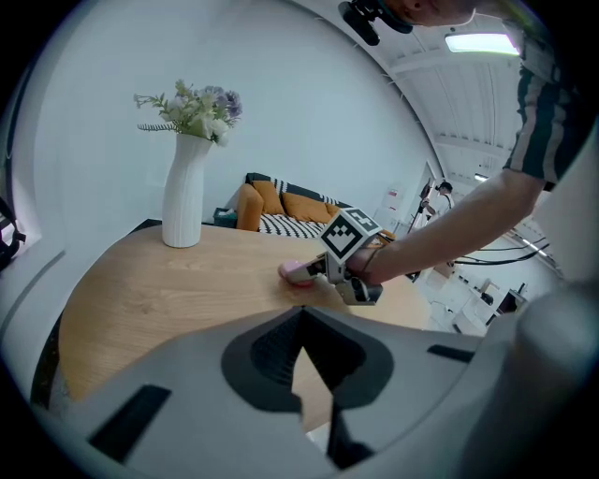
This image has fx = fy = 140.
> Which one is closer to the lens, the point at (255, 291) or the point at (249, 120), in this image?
the point at (255, 291)
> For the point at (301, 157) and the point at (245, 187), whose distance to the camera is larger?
the point at (301, 157)
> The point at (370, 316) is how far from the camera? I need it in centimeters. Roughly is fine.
roughly 28cm
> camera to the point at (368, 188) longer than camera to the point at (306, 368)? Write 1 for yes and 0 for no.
1
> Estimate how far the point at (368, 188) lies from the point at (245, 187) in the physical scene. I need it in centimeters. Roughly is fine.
roughly 169cm
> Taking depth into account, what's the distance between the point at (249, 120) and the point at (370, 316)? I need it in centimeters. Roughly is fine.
roughly 150cm
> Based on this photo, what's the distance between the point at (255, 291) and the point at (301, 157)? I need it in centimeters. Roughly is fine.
roughly 142cm
